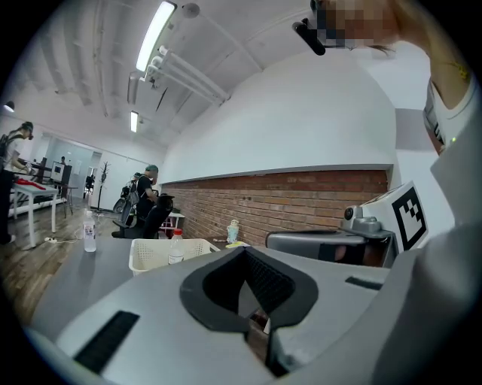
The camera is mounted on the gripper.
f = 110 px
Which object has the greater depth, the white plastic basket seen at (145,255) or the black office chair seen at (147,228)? black office chair
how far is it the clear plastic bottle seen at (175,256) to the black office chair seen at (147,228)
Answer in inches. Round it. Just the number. 45
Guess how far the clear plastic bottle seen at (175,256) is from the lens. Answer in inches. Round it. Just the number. 15
